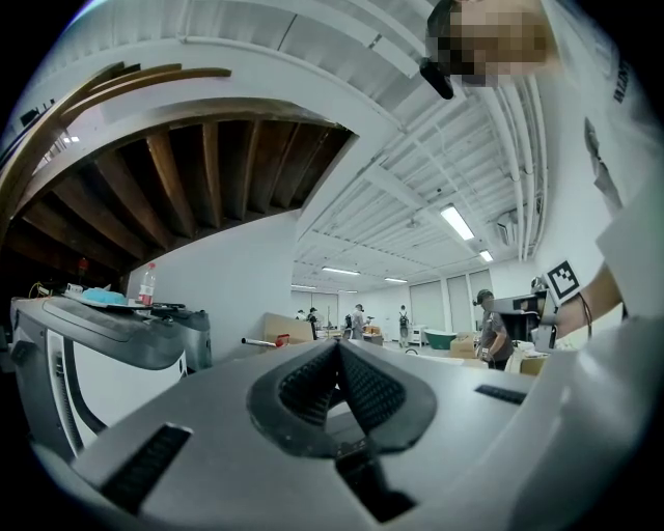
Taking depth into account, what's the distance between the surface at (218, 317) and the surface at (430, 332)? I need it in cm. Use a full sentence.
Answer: The actual distance between the surface at (218, 317) and the surface at (430, 332) is close to 587.3 cm.
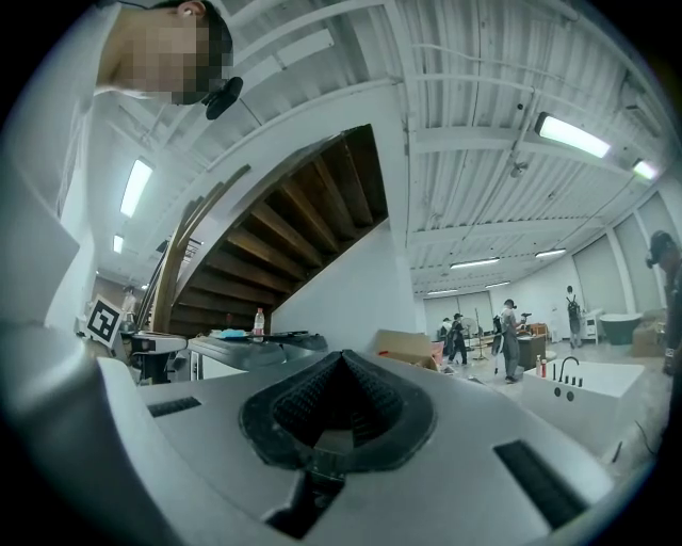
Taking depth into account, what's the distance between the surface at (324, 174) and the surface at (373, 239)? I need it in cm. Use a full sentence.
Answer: The actual distance between the surface at (324, 174) and the surface at (373, 239) is close to 108.2 cm.
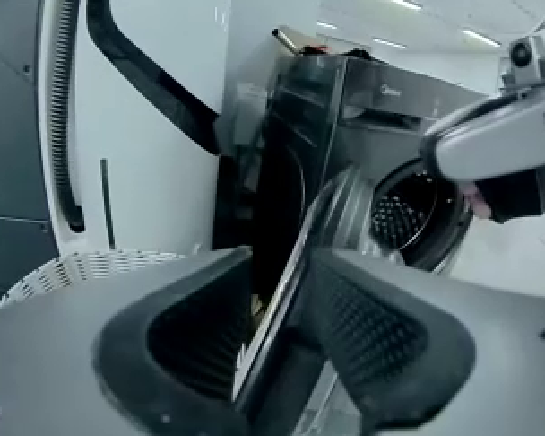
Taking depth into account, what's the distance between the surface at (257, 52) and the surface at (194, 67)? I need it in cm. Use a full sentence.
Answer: The actual distance between the surface at (257, 52) and the surface at (194, 67) is close to 139.3 cm.
